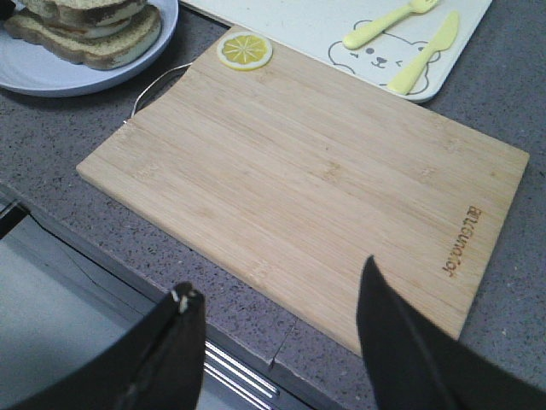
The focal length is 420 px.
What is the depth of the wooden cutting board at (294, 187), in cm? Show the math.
Actual span ≈ 32.7 cm
Edge pixels: (134, 117), (483, 271)
Span in the image = sqrt((483 - 134)^2 + (271 - 117)^2) = 381 px
Depth = focal length * actual span / span in the image = 420 * 32.7 / 381 = 36.0 cm
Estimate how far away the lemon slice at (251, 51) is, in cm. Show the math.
Actual span ≈ 5.7 cm
Edge pixels: (217, 51), (271, 51)
Span in the image = 271 - 217 = 54 px
Depth = focal length * actual span / span in the image = 420 * 5.7 / 54 = 44.3 cm
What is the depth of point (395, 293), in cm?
10.1
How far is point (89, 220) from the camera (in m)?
0.36
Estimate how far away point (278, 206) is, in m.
0.35
